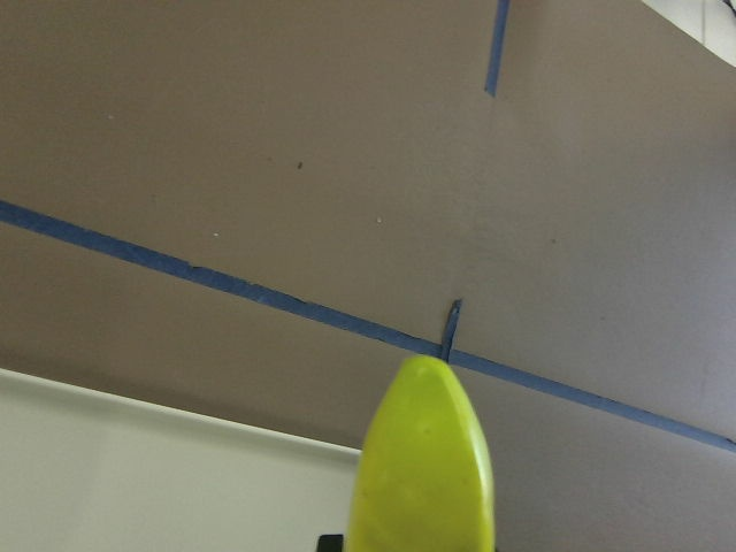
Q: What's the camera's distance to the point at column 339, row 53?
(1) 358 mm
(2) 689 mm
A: 1
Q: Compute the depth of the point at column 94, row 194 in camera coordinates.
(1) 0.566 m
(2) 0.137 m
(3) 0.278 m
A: 3
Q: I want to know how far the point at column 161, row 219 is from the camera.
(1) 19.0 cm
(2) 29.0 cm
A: 2
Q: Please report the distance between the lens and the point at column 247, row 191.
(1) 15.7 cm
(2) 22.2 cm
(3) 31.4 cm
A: 3
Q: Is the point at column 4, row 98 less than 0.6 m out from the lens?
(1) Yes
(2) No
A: 1
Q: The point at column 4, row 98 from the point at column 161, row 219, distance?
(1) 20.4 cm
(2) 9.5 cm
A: 2
